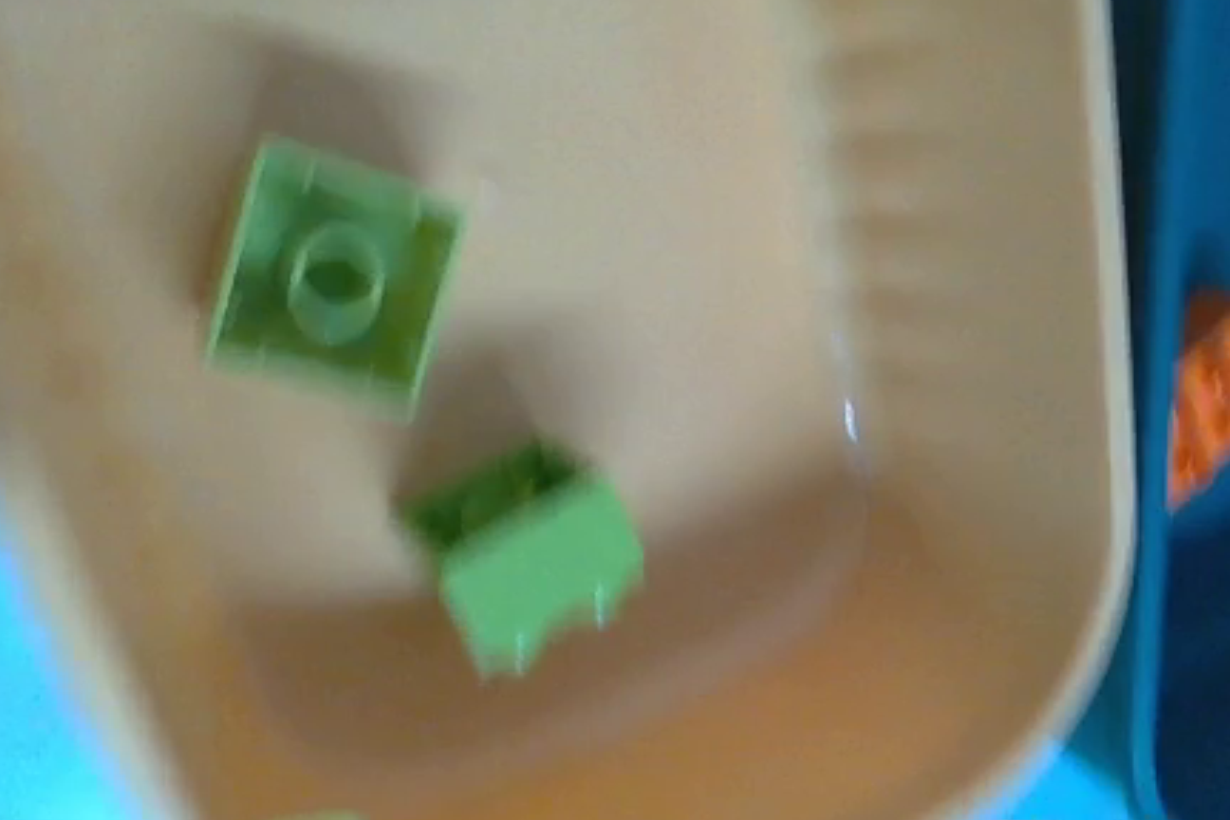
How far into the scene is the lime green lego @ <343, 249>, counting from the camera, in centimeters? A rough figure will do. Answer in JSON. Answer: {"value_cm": 16}
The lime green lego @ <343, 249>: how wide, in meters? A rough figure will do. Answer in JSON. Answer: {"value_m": 0.03}
